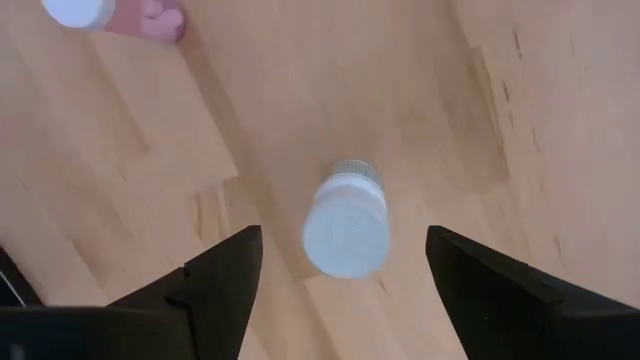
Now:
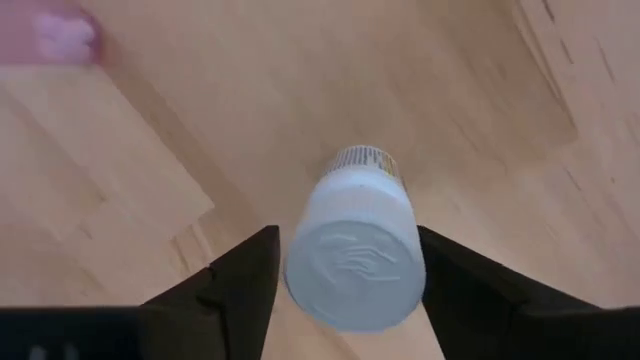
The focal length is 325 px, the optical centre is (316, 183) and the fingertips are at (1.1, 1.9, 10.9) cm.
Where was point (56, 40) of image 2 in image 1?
[154, 21]
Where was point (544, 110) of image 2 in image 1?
[491, 157]
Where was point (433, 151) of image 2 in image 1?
[411, 170]
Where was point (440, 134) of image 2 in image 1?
[418, 160]
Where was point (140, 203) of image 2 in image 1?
[177, 160]
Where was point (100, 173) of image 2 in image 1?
[150, 128]
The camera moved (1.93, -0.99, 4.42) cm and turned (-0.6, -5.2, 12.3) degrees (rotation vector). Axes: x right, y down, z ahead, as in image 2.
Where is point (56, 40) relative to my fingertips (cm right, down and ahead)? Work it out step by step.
In image 1: (154, 21)
Lens distortion: small
Without the rotation = (154, 21) rotated by (0.6, 5.2, -12.3) degrees = (159, 58)
Disparity in x = 159 − 56 = 103 px
Pixels from centre = 159 − 316 = -157 px
Depth = (focal length × move right − pixels from centre × move ahead) / disparity = (325 × 1.93 − (-157) × 4.42) / 103 = (627.25 − (-693.94)) / 103 = 1321.19 / 103 = 12.8 cm
Right of the camera ≈ -10.4 cm
Down from the camera ≈ -5.7 cm
From the fingertips = (right, down, depth) − fingertips = (-10.4, -5.7, 12.8) − (1.1, 1.9, 10.9) = (-11.5, -7.6, 1.9) cm
Would closing now pinch that exact spot? no
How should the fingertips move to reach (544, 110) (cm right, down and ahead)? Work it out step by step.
In image 1: (491, 157)
Lens distortion: small
Without the rotation = (491, 157) rotated by (0.6, 5.2, -12.3) degrees = (520, 110)
Disparity in x = 520 − 544 = -24 px
Pixels from centre = 520 − 316 = 204 px
Depth = (focal length × move right − pixels from centre × move ahead) / disparity = (325 × 1.93 − 204 × 4.42) / (-24) = (627.25 − 901.68) / (-24) = -274.43 / (-24) = 11.4 cm
Right of the camera = (x − centre x) × depth / focal length = (544 − 316) × 11.4 / 325 = 8.0 cm
Down from the camera = (y − centre y) × depth / focal length = (110 − 183) × 11.4 / 325 = -2.6 cm
From the fingertips = (right, down, depth) − fingertips = (8.0, -2.6, 11.4) − (1.1, 1.9, 10.9) = (6.9, -4.5, 0.5) cm
Would closing now pinch that exact spot? no
